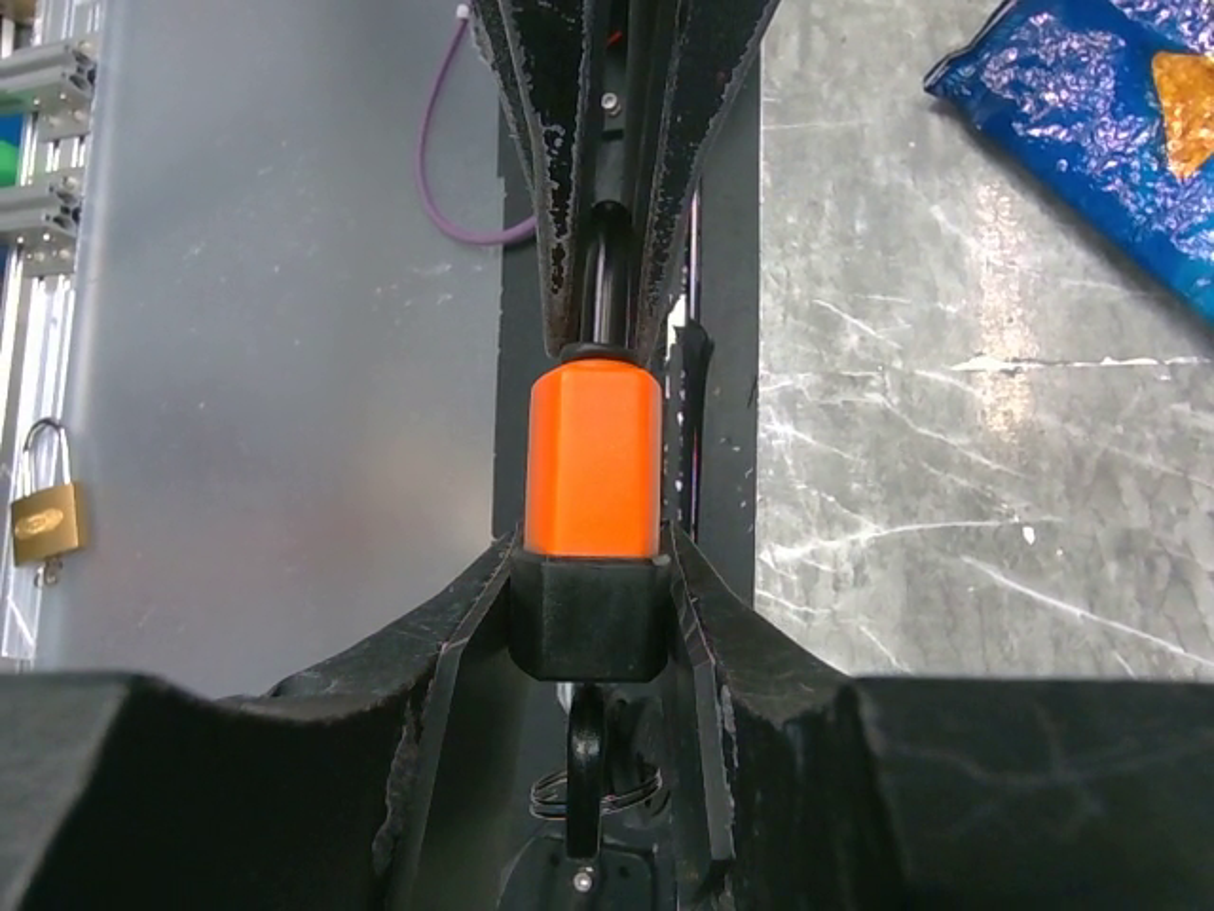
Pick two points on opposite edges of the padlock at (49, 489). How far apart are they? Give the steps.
Real size: about 11.2 cm
Opposite edges: (49, 418), (49, 560)
Apparent size = 560 - 418 = 142 px
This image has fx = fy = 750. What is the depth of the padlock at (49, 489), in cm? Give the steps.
Depth = focal length * real size / apparent size = 750 * 11.2 / 142 = 59.2 cm
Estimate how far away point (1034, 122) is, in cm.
35.9
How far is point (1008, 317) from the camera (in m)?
0.376
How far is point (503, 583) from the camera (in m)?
0.110
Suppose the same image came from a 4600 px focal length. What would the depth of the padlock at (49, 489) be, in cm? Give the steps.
Depth = focal length * real size / apparent size = 4600 * 11.2 / 142 = 362.8 cm
